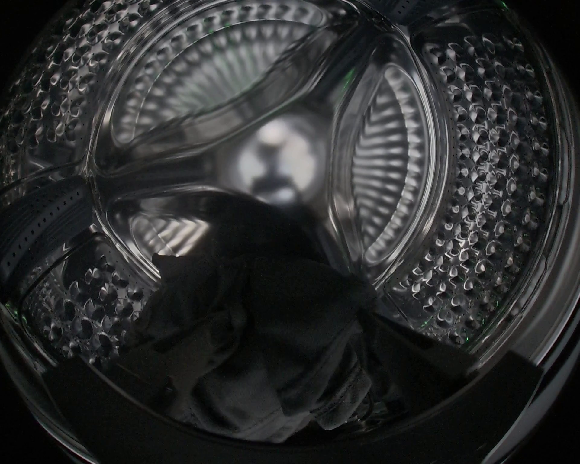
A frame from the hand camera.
How far is the point at (414,296) from where the picture was taken, in centimetres? A rough figure will do. Digits only. 19
is the point at (167,244) nearer to camera compared to the point at (406,230) Yes
What's the range from the camera to the point at (423,208), in centimetres? A rough figure will do. Digits only. 21
Depth to the point at (360,249), please. In centimetres, please. A rough figure will do. Digits only. 21
Can you measure the point at (429,234) to the point at (423,208), in centimetres? A rough figure will do. Digits only. 4
Tell me the distance from the viewpoint to the point at (429,234). In centimetres, please. A rough figure will do. Digits only. 20
What's the length of the vector from the point at (414,296) to the point at (360,249), in centimetres? A rough figure will do. Digits only. 12
The point at (167,244) from the point at (155,247), distance, in centimetres? A rough figure will do. Digits only. 2
